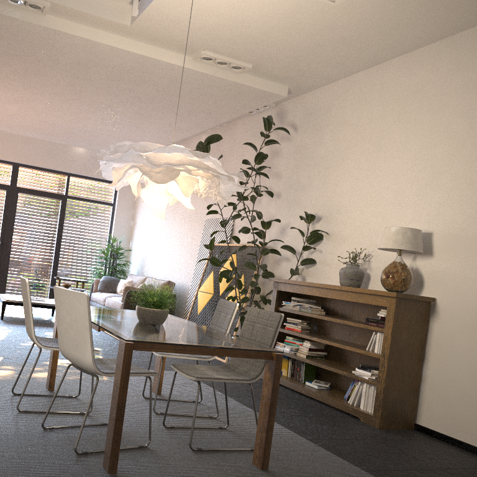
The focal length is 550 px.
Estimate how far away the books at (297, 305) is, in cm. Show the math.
Opposite edges: (282, 305), (314, 304)
Real size: about 36.5 cm
Apparent size = sqrt((314 - 282)^2 + (305 - 304)^2) = 32 px
Distance = focal length * real size / apparent size = 550 * 36.5 / 32 = 627.3 cm
